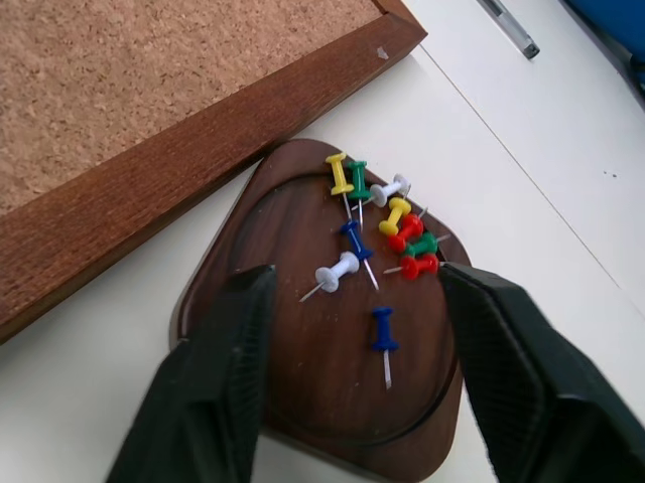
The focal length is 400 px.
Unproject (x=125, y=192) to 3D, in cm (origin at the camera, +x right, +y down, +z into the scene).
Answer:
(-4.7, -1.2, 9.5)

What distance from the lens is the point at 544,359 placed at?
0.062 m

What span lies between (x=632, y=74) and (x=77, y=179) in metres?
0.495

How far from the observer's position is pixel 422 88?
0.627ft

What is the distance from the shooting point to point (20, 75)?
0.092 meters

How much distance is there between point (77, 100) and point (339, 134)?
8.8 centimetres

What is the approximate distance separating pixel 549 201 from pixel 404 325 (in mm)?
146

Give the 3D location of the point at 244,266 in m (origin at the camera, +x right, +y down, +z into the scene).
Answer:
(-0.021, 0.007, 0.112)

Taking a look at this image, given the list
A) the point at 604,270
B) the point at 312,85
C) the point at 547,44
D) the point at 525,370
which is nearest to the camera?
the point at 525,370

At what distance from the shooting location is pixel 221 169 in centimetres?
11.0

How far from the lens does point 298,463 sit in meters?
0.113

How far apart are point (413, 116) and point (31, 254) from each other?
0.155 meters

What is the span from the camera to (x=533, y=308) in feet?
0.236

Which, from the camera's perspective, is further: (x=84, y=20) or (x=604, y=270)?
(x=604, y=270)

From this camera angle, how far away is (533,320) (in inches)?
2.71

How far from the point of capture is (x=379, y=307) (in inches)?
5.41

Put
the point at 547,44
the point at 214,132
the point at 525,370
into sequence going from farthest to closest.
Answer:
the point at 547,44 → the point at 214,132 → the point at 525,370

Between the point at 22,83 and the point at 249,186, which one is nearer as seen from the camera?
the point at 22,83

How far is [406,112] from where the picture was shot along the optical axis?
6.99 inches

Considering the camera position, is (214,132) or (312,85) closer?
(214,132)

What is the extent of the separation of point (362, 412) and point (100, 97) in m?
0.117

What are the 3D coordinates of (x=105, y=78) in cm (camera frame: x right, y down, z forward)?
(-5.6, -4.3, 10.2)

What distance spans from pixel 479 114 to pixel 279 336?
171 mm
